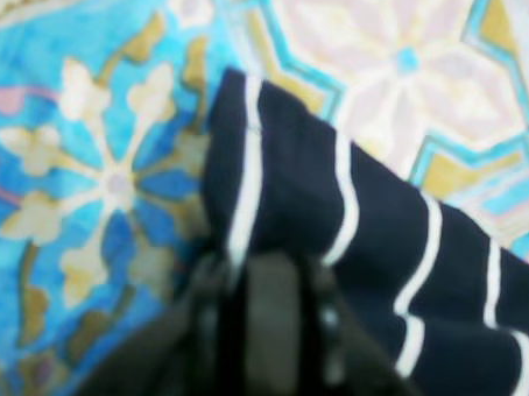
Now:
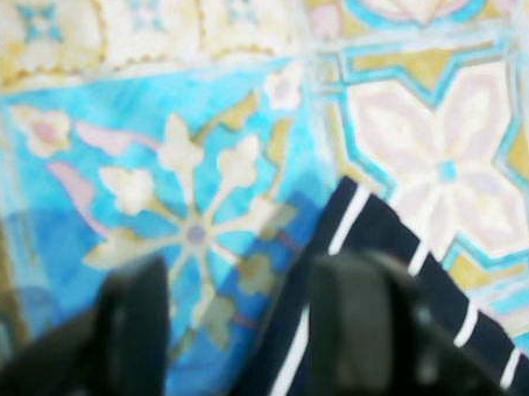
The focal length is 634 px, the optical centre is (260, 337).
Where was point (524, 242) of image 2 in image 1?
[516, 126]
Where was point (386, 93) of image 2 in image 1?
out of view
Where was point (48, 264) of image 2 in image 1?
out of view
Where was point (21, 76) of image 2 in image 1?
out of view
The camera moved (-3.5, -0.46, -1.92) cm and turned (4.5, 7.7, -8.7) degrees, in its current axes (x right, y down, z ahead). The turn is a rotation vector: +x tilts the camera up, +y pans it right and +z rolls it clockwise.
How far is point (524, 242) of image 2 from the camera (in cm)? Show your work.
Same point in image 1: (516, 126)
Lens distortion: small
Without the rotation = (516, 126) rotated by (-4.5, -7.7, 8.7) degrees = (441, 220)
Disparity in x = 441 − 524 = -83 px
Pixels from centre = 441 − 260 = 181 px
Depth = (focal length × move right − pixels from centre × move ahead) / disparity = (634 × (-3.5) − 181 × (-1.92)) / (-83) = (-2219 − (-347.52)) / (-83) = -1871.48 / (-83) = 22.5 cm
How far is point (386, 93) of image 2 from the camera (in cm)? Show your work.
Same point in image 1: out of view, so can't triangulate
Estimated depth ≈ 20.1 cm
